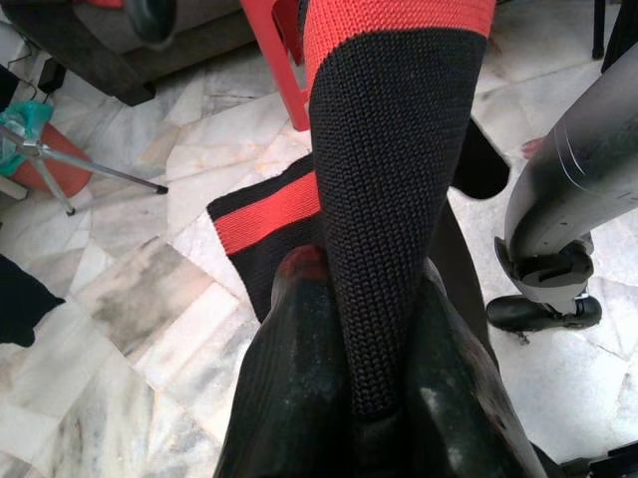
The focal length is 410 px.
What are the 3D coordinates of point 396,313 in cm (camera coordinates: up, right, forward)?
(-1.2, 1.1, 6.0)

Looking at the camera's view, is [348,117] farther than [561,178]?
No

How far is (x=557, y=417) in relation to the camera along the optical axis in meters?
0.674

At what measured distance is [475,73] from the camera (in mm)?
71

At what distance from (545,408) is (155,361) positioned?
2.792 ft

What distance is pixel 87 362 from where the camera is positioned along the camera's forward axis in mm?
1046

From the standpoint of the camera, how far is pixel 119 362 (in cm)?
101.4

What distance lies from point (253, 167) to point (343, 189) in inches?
43.89

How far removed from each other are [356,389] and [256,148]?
1.167 m

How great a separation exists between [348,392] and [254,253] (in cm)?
6.9

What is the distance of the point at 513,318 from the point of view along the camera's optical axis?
0.725m

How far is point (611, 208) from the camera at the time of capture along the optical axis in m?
0.315

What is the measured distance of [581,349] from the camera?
70.6 centimetres

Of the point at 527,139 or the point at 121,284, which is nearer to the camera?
the point at 527,139

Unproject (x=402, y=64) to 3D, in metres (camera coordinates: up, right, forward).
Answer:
(0.027, 0.013, 0.064)

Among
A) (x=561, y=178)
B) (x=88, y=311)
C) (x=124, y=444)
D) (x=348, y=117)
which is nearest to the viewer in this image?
(x=348, y=117)

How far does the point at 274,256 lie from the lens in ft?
0.382
